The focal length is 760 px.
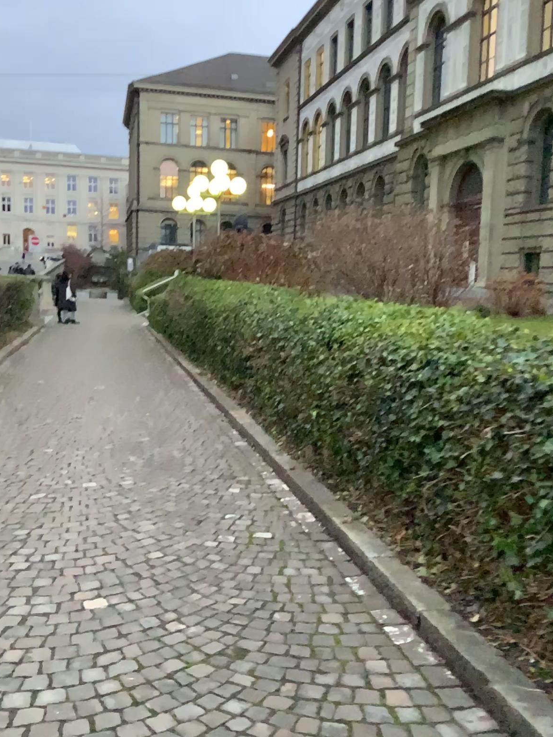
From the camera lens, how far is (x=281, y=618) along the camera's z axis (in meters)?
3.29

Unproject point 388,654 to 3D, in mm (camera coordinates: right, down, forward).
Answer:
(441, 1127, 2987)

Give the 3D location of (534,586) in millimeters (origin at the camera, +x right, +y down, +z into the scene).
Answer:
(1008, 852, 2944)

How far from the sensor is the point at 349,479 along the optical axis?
490 centimetres

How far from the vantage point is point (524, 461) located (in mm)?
3148

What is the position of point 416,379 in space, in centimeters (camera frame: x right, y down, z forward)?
(80, 7, 428)

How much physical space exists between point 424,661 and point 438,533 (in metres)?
0.91

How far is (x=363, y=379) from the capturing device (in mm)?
4855

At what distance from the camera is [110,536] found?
4.31 metres

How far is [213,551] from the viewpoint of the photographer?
409cm

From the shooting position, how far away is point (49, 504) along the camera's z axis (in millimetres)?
4884

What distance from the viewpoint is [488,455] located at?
341 cm

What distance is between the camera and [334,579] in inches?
147

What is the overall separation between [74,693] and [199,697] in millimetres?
442
